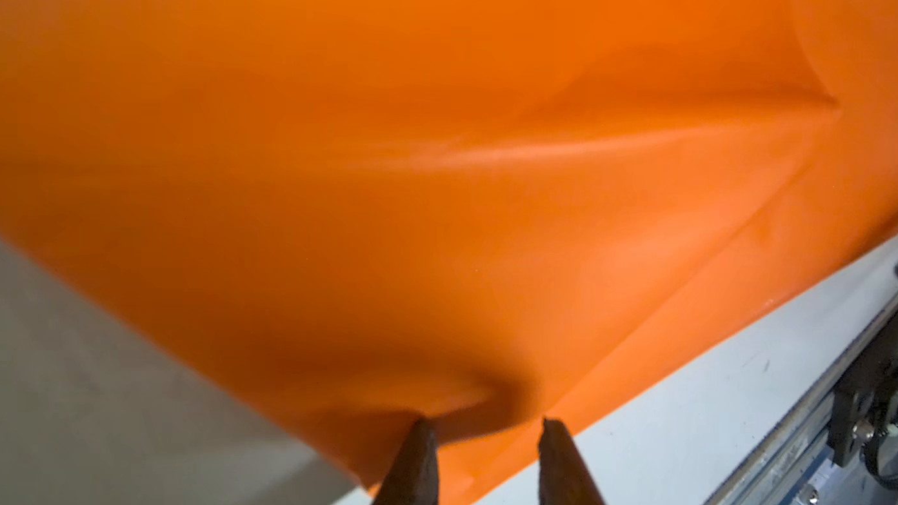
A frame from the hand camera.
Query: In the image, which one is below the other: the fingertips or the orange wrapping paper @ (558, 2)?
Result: The fingertips.
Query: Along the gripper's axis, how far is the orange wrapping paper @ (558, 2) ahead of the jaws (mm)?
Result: 10 millimeters.
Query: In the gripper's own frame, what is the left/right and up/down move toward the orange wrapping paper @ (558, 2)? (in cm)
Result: 1.1 centimeters right / 8.3 centimeters up.
